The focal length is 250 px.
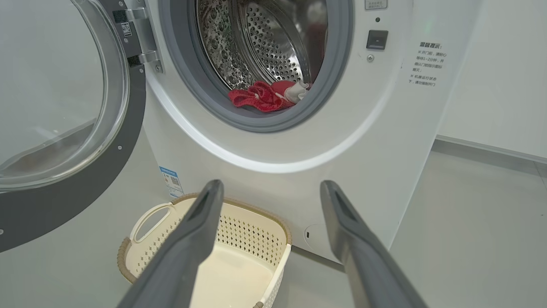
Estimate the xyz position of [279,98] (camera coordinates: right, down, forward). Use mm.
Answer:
(9, -103, 483)

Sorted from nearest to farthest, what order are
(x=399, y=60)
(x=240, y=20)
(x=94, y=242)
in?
(x=399, y=60) < (x=94, y=242) < (x=240, y=20)

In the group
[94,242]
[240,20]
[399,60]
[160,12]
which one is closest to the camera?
[399,60]

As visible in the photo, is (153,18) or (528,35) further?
(528,35)

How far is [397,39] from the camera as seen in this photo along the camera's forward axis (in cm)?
28.8

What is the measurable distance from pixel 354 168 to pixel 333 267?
263mm

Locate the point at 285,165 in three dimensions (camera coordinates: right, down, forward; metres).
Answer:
(0.020, 0.021, 0.435)

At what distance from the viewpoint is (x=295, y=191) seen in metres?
0.439

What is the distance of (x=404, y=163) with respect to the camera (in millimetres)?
335

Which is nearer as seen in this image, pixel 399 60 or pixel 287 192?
pixel 399 60

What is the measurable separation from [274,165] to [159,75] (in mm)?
274

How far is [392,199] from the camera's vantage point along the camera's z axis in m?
0.370

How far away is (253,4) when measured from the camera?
0.705 metres

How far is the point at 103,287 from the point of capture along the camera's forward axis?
46.0cm

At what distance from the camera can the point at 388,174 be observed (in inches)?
13.92

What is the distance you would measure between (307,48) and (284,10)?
0.116 metres

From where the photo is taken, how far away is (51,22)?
31.5 centimetres

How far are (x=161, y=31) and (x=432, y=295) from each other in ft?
2.287

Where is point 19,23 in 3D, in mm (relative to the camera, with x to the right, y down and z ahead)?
(-308, -159, 287)

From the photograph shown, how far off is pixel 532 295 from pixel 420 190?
334 millimetres

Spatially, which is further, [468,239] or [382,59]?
[468,239]

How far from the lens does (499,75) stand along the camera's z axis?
710 mm

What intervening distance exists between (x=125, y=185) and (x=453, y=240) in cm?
92.3
